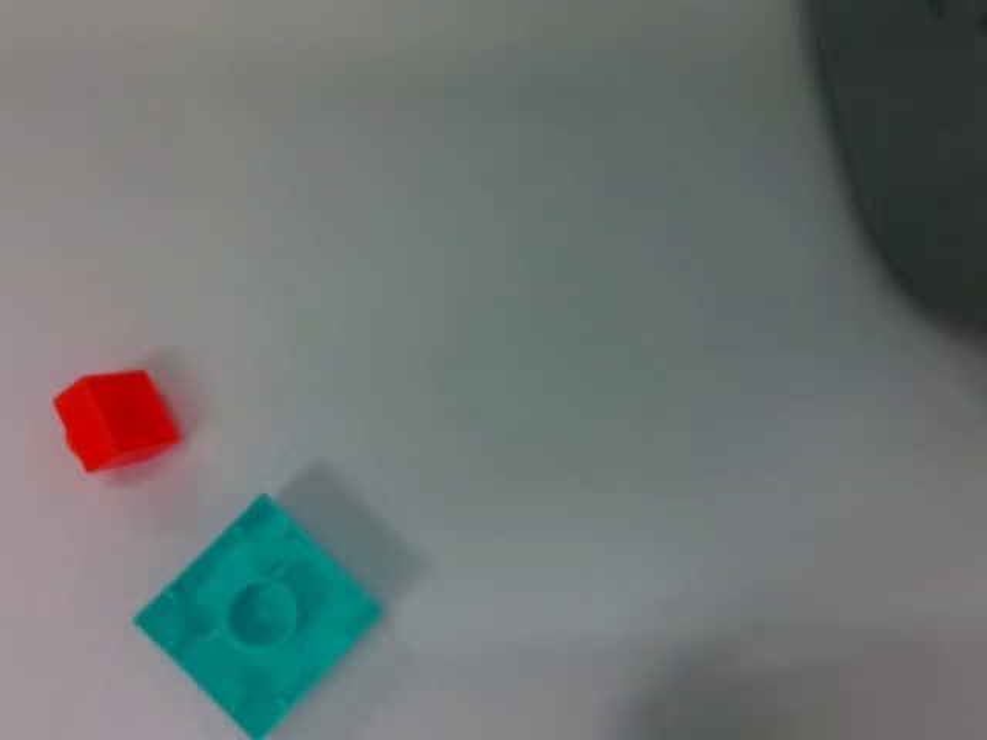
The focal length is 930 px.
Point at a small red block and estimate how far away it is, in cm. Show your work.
Pixel: (114, 415)
Endpoints: (100, 374), (131, 462)
Span in pixels = √((131 − 100)² + (462 − 374)²) = 93 px
Real span ≈ 1.7 cm
Depth = focal length × real span ÷ span in pixels = 930 × 1.7 ÷ 93 = 17.0 cm
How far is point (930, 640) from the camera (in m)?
0.198
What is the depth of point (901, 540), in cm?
20.2
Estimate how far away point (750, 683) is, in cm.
19.1
